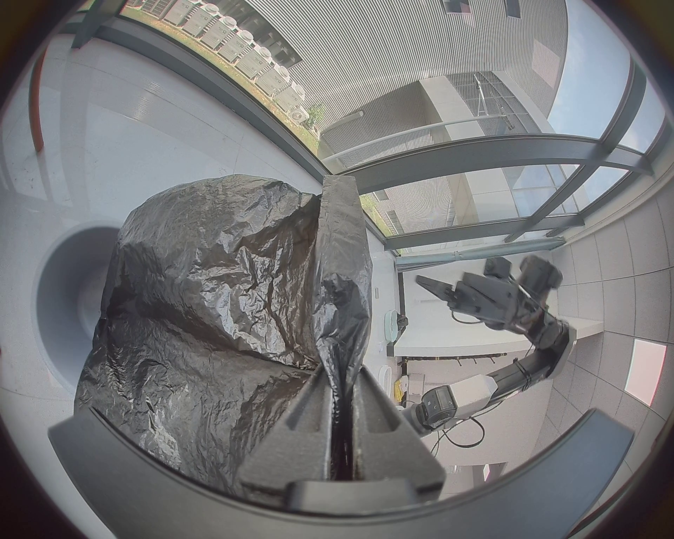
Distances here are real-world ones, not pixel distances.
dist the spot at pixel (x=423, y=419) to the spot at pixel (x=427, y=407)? roughly 1.0 inches
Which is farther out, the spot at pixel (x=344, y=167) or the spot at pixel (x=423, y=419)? the spot at pixel (x=344, y=167)
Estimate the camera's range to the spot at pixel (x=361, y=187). roughly 40.2 inches
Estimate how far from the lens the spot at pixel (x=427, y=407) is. roughly 11.8 inches
